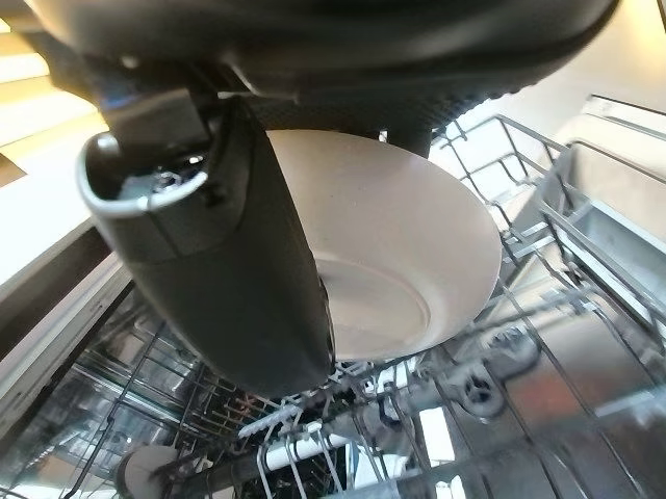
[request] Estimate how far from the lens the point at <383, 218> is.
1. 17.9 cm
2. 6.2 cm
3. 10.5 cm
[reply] 3.
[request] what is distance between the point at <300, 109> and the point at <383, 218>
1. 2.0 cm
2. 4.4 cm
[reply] 2.
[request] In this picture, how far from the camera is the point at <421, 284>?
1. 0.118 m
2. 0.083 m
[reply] 1.
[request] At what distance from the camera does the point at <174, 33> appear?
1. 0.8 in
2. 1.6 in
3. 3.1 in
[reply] 2.
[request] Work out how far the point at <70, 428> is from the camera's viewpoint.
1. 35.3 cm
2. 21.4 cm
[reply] 2.
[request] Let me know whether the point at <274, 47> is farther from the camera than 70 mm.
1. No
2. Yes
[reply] 1.
